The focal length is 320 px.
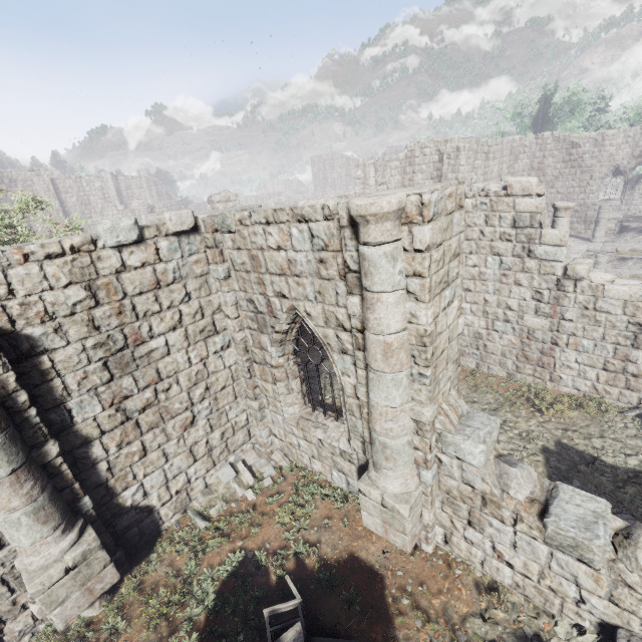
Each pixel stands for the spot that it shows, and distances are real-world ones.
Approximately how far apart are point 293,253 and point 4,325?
4539 mm

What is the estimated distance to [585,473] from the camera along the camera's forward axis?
7.06m

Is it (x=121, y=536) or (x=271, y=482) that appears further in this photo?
(x=271, y=482)

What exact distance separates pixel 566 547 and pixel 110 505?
7.93 metres

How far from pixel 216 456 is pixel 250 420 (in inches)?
47.8

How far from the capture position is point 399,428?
5.06 m

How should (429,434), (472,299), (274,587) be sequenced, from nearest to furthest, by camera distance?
1. (429,434)
2. (274,587)
3. (472,299)

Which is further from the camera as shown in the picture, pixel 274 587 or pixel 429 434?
pixel 274 587

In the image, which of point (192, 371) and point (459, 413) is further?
point (192, 371)

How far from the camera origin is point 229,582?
20.5 feet

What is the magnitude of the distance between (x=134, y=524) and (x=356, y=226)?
7.68 meters

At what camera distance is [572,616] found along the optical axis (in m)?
4.87

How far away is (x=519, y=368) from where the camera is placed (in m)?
10.4

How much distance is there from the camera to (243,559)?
6605 millimetres

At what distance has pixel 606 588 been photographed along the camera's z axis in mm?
4328

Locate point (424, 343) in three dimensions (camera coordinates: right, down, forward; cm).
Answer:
(142, 31, 439)

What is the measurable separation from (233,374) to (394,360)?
4944 mm

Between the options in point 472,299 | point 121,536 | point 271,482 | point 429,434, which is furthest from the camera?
point 472,299

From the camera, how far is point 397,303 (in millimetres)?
4254

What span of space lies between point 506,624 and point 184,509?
680 centimetres

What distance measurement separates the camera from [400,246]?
4008 mm

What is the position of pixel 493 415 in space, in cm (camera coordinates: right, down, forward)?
(282, 155, 526)

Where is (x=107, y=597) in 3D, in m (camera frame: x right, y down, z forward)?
(-4.08, 5.29, 6.14)
